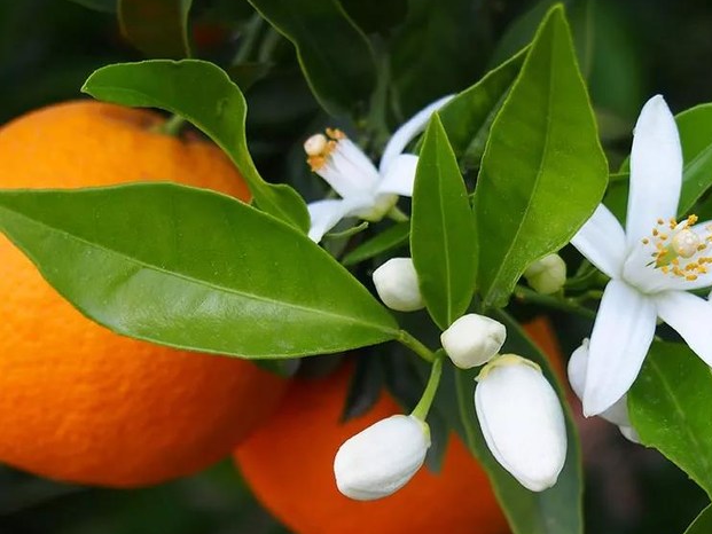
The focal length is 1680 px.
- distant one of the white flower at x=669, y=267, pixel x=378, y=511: pixel x=378, y=511
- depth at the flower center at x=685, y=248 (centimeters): 21.7
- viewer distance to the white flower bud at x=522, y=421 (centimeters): 20.0
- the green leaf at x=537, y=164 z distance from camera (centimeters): 20.4
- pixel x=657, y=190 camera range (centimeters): 21.8
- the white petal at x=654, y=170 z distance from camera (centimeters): 21.7
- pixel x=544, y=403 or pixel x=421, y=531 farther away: pixel x=421, y=531
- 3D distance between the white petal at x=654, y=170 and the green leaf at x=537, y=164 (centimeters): 2.0
